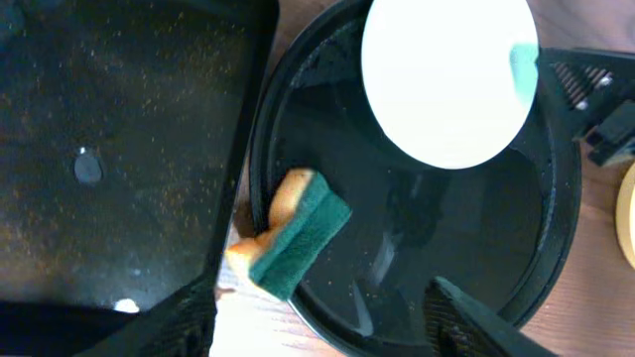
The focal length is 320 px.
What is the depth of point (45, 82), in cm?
21.4
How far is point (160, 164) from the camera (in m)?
0.238
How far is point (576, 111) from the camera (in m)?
0.237
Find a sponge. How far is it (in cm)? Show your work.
Position in the image: (270, 259)
Edge pixels: (252, 282), (328, 185)
Apparent size = sqrt((328 - 252)**2 + (282 - 185)**2) = 123 px
Actual size ~ 8.9 cm
Distance from the camera = focal length * actual size / apparent size = 320 * 8.9 / 123 = 23.2 cm
